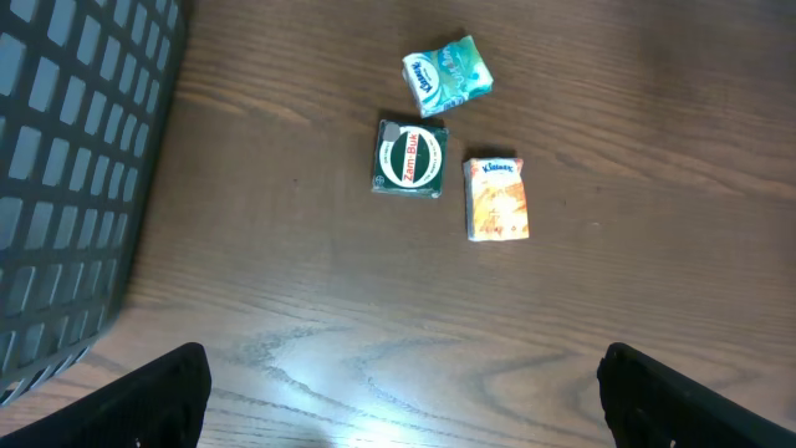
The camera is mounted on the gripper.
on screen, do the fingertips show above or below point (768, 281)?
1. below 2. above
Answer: 1
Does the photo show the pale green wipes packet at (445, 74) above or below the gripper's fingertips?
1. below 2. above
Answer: 2
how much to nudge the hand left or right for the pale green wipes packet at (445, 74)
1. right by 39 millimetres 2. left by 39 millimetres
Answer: 1
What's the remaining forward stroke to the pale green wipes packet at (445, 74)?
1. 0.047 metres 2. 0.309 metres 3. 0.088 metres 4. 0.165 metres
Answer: 2
